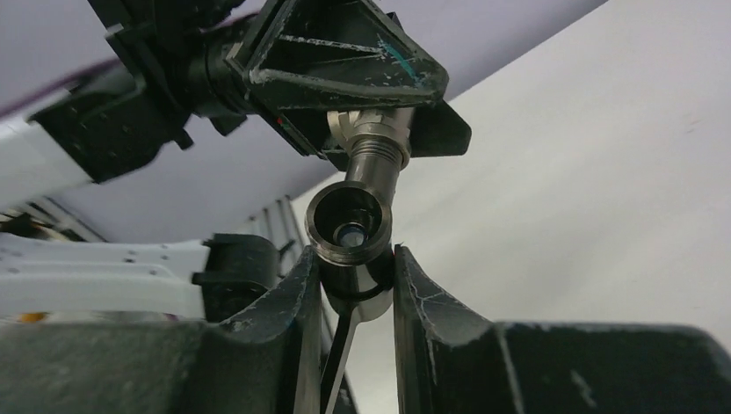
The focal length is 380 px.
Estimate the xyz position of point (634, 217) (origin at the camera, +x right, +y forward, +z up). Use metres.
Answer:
(0.258, 0.361, -0.010)

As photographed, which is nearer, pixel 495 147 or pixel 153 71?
pixel 153 71

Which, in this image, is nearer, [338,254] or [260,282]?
[338,254]

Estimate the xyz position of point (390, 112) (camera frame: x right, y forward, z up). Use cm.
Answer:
(1.0, 15.1, 3.7)

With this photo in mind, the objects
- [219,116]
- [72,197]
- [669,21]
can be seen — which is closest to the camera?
[219,116]

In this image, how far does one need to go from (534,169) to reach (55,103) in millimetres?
461

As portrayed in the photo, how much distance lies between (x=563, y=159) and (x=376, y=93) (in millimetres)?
390

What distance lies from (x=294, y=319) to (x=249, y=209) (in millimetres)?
655

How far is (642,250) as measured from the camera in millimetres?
336

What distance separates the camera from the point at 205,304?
34.4cm

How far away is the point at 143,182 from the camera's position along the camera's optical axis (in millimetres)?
618

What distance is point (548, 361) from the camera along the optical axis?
3.2 cm

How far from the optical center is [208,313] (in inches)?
13.72

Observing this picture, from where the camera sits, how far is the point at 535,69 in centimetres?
61.9

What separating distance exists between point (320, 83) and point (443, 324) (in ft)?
0.353

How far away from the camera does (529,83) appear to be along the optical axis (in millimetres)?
596

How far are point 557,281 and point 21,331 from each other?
385mm

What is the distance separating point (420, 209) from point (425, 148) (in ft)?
1.149

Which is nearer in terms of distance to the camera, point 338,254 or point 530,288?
point 338,254

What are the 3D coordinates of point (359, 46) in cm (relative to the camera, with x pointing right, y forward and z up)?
(-0.2, 15.4, 6.5)

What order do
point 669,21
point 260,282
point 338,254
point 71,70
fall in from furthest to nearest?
point 669,21
point 71,70
point 260,282
point 338,254

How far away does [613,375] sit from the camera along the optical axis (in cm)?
3.2

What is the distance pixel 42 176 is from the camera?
0.832ft
